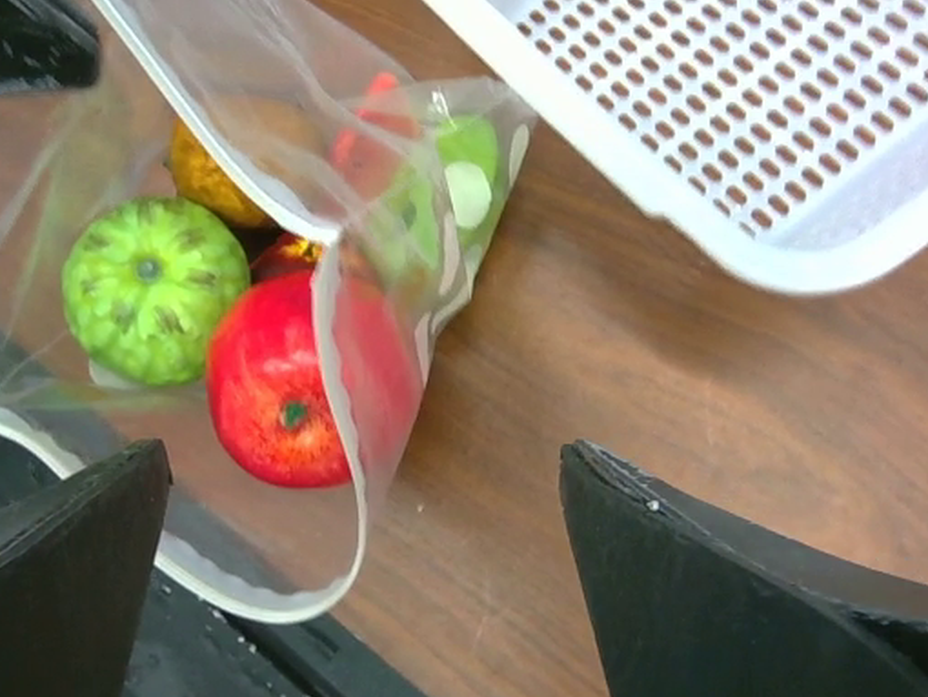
Q1. With y pointing up, when moving the mouse from the bumpy green fruit at pixel (159, 270) to the red apple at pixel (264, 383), is the vertical offset positive or negative?
A1. negative

Q2. Drag the red apple horizontally toward the nearest side edge of the frame. Which of its sides is at the front, left or right?
A2. left

Q3. Which way should the red apple be pushed to move it toward the middle of the photo, right or left?
A3. right

Q4. Suppose a robot must pull the bumpy green fruit at pixel (159, 270), not push it, so it lines up with the image centre. Which side of the bumpy green fruit at pixel (159, 270) should the gripper hold, left or right?
A4. right

